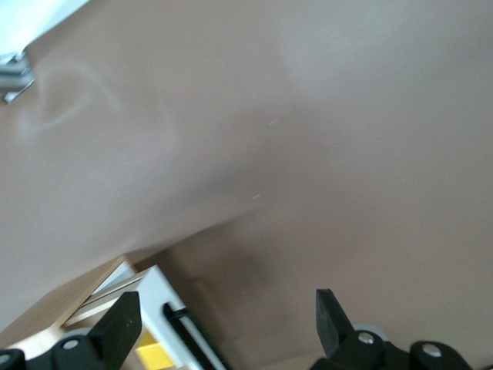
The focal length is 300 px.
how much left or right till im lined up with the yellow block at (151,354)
142 mm left.

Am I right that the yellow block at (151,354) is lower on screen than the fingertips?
Yes.

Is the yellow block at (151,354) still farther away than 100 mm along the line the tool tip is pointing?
yes

